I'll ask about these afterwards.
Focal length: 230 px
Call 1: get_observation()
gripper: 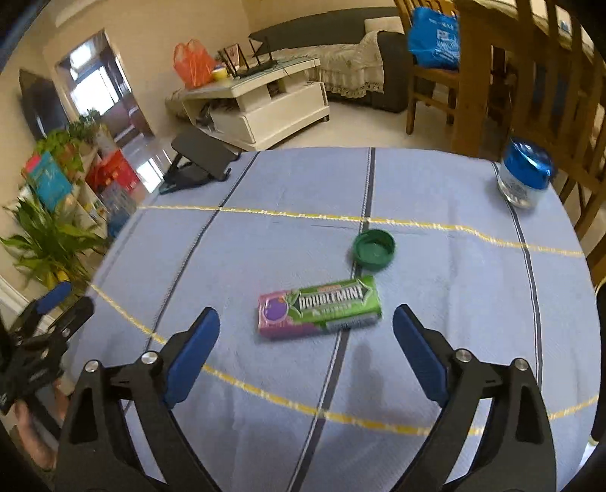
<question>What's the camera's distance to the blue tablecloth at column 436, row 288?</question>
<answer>15.7 centimetres.</answer>
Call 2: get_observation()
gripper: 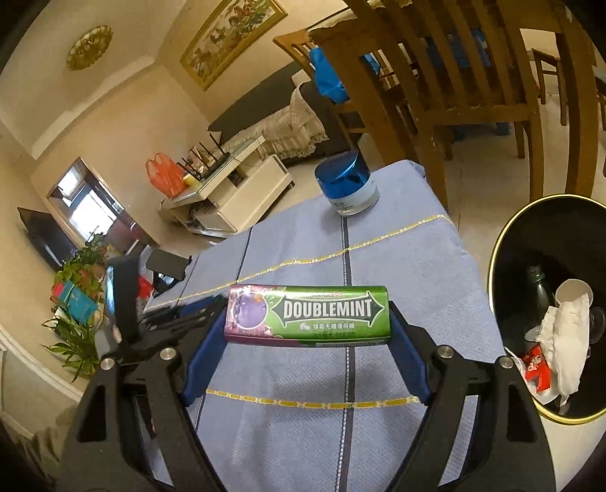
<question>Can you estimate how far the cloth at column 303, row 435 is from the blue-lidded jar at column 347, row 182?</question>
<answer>24.9 centimetres.</answer>
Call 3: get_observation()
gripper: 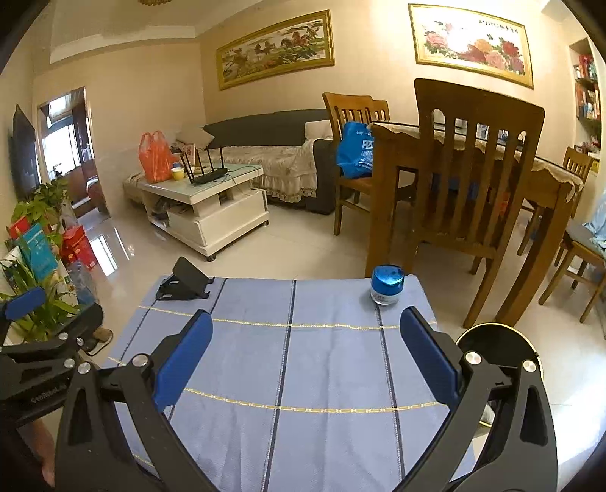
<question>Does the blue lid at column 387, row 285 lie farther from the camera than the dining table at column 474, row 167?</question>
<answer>No.</answer>
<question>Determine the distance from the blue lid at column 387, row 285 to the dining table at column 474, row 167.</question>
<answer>51.7 centimetres.</answer>
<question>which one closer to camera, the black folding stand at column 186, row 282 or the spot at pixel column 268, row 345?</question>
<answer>The spot at pixel column 268, row 345.</answer>
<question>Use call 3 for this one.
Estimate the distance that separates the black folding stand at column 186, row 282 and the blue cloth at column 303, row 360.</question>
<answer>29.3 centimetres.</answer>
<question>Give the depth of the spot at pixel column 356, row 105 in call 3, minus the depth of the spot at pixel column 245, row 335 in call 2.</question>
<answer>118.2 centimetres.</answer>
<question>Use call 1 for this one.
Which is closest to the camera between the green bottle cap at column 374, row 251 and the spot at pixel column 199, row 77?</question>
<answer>The green bottle cap at column 374, row 251.</answer>
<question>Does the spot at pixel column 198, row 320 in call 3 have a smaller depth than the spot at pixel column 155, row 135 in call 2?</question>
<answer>Yes.</answer>
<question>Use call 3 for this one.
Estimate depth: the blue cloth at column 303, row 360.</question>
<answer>33.5 centimetres.</answer>
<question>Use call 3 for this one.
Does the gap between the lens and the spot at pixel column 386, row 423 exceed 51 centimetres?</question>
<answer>No.</answer>
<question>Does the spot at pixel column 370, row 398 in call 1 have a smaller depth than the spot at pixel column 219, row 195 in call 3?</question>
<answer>Yes.</answer>
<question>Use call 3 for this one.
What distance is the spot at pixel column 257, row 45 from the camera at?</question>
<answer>213.8 centimetres.</answer>
